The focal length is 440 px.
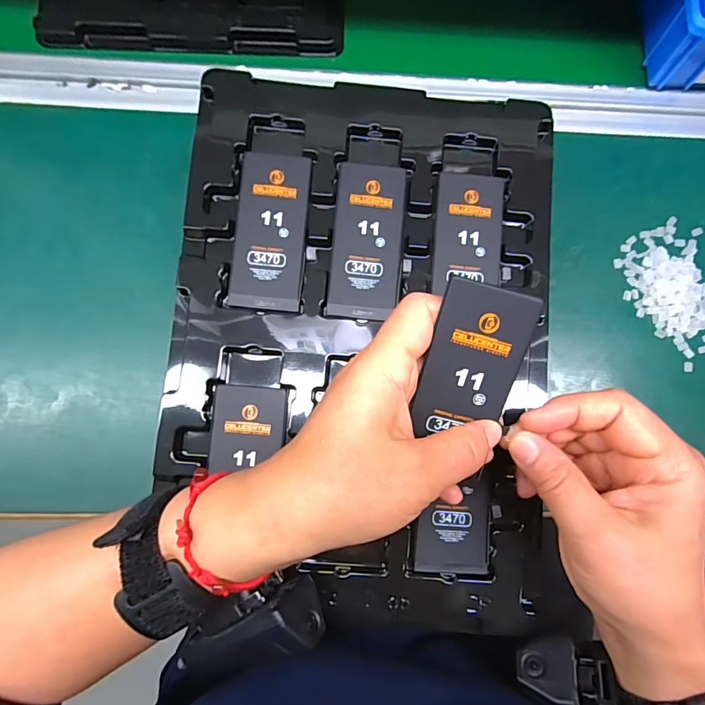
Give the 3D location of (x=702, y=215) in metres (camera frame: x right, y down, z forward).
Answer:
(0.279, -0.108, 0.328)

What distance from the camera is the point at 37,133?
1.200 feet

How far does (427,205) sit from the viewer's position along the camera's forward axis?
28.2 cm

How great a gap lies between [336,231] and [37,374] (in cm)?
23.2

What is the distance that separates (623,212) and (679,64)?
0.114 metres

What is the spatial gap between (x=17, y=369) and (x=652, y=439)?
15.45 inches

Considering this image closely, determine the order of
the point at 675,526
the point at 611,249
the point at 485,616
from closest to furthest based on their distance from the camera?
the point at 675,526, the point at 485,616, the point at 611,249

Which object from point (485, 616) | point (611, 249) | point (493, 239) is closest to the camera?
point (485, 616)

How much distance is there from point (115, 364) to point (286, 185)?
0.569ft

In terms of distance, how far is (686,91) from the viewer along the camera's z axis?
352 millimetres

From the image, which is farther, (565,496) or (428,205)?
(428,205)

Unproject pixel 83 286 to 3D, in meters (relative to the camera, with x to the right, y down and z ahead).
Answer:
(-0.189, -0.045, 0.345)

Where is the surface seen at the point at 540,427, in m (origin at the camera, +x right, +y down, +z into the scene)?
(0.088, 0.035, 0.192)

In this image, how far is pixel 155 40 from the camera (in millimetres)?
376

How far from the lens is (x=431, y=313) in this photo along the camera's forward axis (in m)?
0.193

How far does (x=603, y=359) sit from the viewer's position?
316mm

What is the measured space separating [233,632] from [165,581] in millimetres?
51

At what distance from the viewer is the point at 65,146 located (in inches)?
14.32

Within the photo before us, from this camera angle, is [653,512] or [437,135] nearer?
[653,512]

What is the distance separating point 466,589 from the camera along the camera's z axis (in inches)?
9.54

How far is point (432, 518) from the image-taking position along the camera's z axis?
25.1 cm

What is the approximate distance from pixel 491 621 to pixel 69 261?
1.222ft
